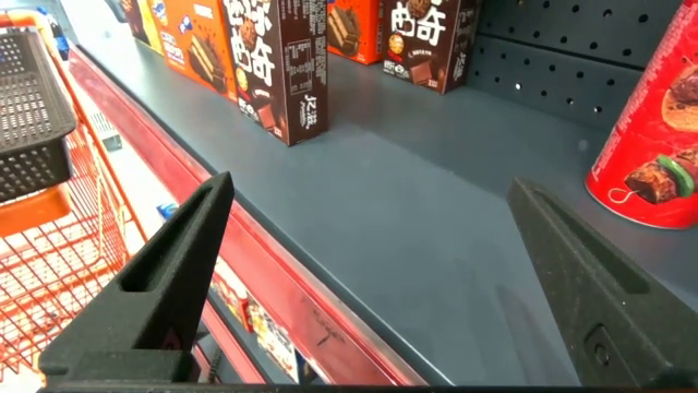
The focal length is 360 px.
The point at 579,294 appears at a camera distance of 0.087 m.
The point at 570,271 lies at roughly 0.090 m from the camera.
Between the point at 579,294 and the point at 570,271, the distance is 0.006 m.
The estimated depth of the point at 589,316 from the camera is 0.083 m.
